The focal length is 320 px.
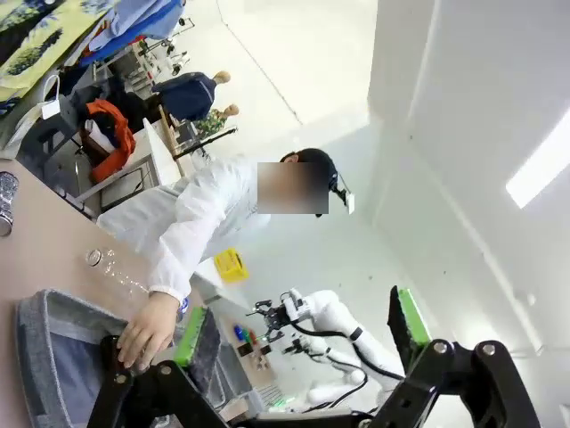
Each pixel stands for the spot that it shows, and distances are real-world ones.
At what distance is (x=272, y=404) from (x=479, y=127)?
8.124 feet

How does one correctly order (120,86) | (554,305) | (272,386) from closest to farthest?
(554,305)
(120,86)
(272,386)

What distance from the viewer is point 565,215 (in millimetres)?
1241

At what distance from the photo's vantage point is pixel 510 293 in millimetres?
1920

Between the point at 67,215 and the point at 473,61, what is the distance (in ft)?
6.162

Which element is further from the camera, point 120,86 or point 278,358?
point 278,358

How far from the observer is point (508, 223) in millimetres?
1722

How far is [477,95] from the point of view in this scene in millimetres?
1499

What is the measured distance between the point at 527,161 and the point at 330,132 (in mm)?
1608

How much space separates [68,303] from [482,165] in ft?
6.918

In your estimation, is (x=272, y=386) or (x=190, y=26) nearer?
(x=272, y=386)

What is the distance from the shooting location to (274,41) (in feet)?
11.916

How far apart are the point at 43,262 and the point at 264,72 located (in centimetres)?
354.5

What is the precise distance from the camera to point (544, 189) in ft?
4.371

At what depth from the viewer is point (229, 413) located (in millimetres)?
1013

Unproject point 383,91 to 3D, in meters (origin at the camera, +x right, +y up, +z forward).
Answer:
(0.772, 1.024, 2.383)

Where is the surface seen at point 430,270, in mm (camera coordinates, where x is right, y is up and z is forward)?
(1462, -524, 3052)

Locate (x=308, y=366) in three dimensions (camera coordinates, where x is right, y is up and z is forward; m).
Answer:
(0.246, -1.682, 3.449)

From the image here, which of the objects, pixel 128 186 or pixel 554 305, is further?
pixel 128 186

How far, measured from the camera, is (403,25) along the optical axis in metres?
1.723

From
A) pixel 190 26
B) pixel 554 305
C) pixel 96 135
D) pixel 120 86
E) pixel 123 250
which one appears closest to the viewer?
pixel 123 250

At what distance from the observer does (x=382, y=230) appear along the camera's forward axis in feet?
12.368

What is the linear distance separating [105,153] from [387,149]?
7.830 ft
